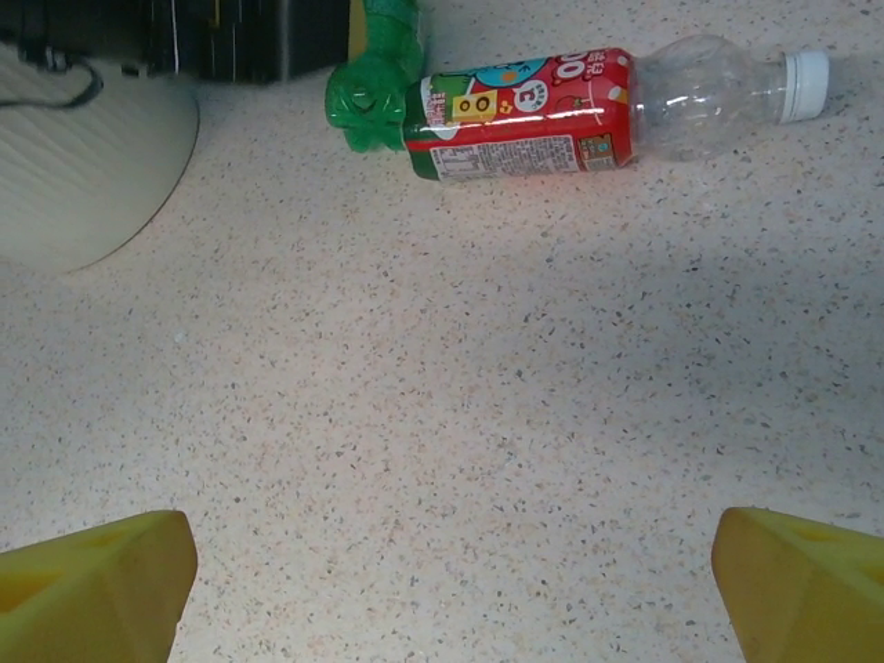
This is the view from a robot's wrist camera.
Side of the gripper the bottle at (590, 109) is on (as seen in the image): right
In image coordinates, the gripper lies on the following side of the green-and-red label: left.
